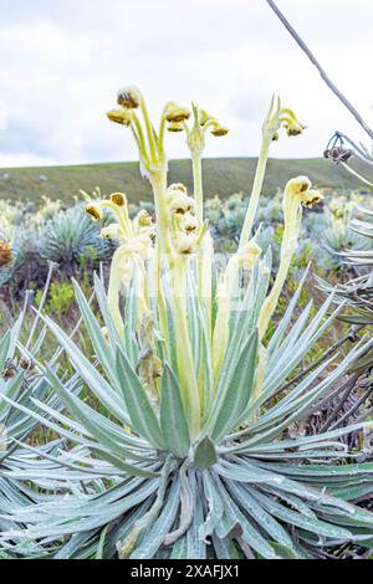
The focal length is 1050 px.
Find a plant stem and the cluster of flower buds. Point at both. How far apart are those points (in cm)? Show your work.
Plant stem: pixel (185, 348), depth ~ 203.8 cm
Cluster of flower buds: pixel (183, 219), depth ~ 205.3 cm
Difference in the image plane ~ 25.3 cm
Depth difference = 205.3 - 203.8 = 1.5 cm
Distance = sqrt(difference in the image plane**2 + depth difference**2) = sqrt(25.3**2 + 1.5**2) = 25.3 cm
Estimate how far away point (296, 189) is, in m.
2.207
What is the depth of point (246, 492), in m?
2.037
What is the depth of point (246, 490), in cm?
204.6
